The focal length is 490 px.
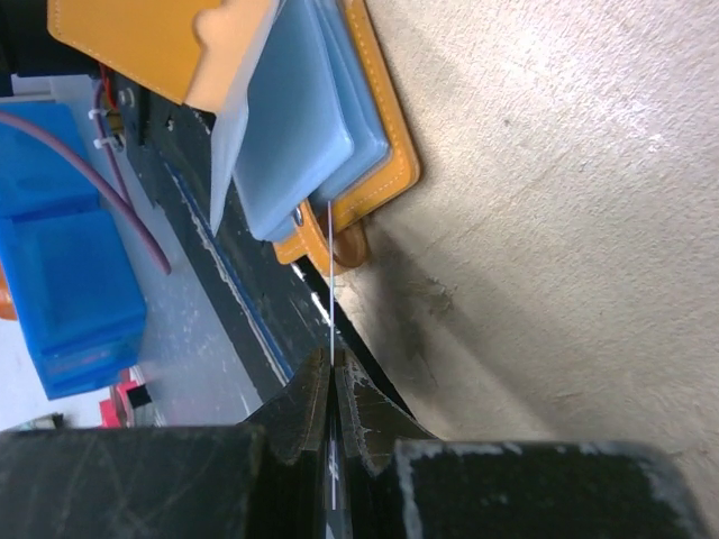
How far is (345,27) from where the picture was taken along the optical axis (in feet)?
0.48

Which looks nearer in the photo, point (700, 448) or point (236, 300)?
point (700, 448)

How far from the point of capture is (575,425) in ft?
0.42

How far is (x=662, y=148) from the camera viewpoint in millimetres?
96

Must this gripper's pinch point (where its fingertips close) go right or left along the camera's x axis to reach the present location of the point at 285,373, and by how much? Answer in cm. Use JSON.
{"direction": "left", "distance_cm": 3.1}

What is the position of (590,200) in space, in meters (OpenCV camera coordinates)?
(0.051, -0.015, 0.110)

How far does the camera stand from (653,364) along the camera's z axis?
10.8 centimetres

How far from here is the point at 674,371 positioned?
105 millimetres

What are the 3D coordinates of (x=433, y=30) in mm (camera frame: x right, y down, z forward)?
(19, -63, 131)

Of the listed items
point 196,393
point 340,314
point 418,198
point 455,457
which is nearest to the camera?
point 455,457

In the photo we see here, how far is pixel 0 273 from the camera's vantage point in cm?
71.6

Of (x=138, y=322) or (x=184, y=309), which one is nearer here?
(x=184, y=309)

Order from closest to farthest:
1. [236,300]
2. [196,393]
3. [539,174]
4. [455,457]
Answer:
[455,457]
[539,174]
[236,300]
[196,393]

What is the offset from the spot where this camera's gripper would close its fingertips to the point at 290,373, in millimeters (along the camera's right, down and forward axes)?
(-29, 27, 107)

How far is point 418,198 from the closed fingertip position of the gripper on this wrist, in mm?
57

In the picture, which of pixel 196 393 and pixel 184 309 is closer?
pixel 184 309

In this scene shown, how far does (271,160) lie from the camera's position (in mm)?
182

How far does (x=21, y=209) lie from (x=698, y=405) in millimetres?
573

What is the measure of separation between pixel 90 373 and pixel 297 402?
1.942 feet

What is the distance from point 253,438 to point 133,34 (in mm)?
195

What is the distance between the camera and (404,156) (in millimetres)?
142

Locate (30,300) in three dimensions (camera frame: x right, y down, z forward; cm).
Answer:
(-31.5, 3.0, 45.1)

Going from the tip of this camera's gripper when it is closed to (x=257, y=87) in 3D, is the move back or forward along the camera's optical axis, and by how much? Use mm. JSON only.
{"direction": "forward", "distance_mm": 37}

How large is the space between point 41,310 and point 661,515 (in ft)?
1.75

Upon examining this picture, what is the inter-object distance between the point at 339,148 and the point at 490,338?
71 millimetres

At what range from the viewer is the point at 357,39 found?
0.15m

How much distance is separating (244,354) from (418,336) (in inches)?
6.19
